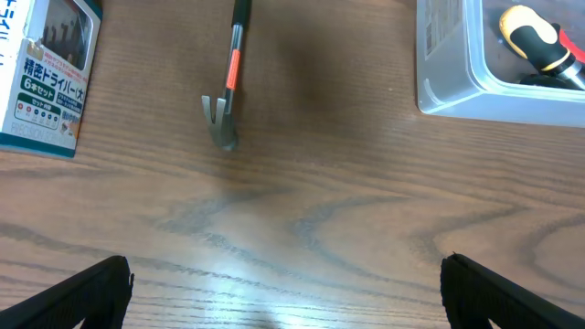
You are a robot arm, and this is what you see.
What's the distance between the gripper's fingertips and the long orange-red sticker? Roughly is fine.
19 cm
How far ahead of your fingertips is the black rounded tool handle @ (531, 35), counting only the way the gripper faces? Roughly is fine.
21 cm
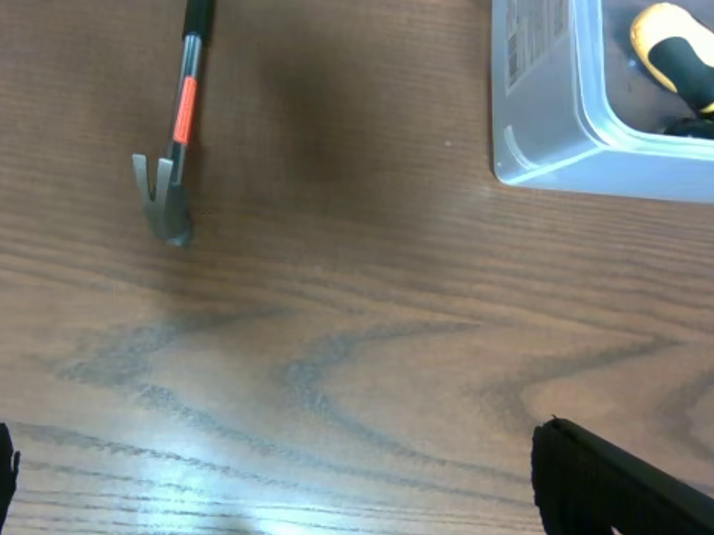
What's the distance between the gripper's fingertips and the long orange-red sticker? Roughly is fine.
19 cm
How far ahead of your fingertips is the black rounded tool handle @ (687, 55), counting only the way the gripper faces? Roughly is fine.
21 cm
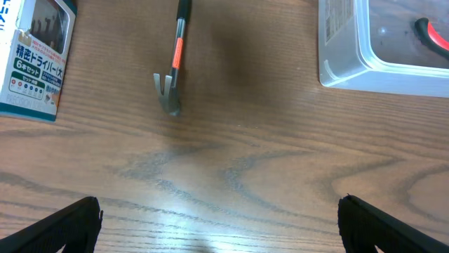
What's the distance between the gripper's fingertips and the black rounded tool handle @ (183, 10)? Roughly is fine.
23 cm
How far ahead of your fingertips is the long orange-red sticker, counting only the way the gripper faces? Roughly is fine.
18 cm
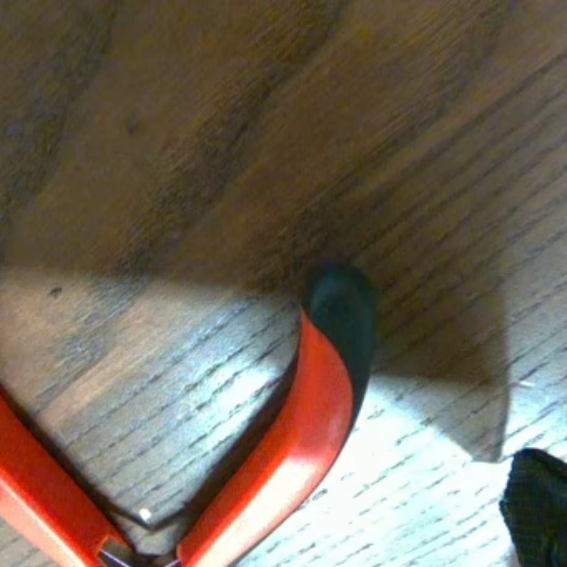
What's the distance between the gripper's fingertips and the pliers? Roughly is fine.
4 cm
